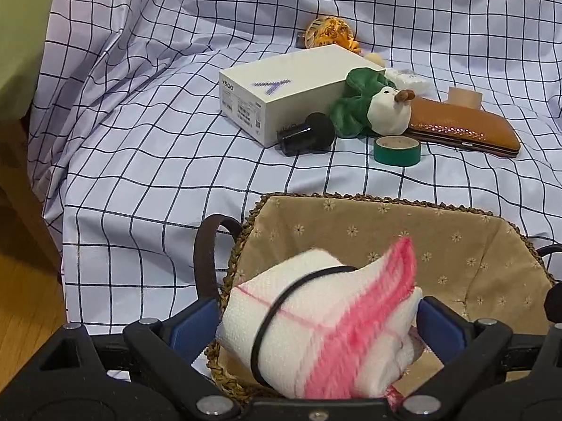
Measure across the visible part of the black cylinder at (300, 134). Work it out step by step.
Real span ≈ 5.9 cm
Edges: (277, 137), (335, 131)
Apparent span = √((335 − 277)² + (137 − 131)²) = 58 px
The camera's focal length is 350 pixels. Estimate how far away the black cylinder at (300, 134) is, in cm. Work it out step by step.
Distance = focal length × real span / apparent span = 350 × 5.9 / 58 = 35.6 cm
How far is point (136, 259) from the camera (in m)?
0.30
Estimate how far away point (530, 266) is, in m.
0.25
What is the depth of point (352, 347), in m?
0.11
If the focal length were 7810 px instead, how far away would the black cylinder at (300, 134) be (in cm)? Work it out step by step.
Distance = focal length × real span / apparent span = 7810 × 5.9 / 58 = 794.5 cm
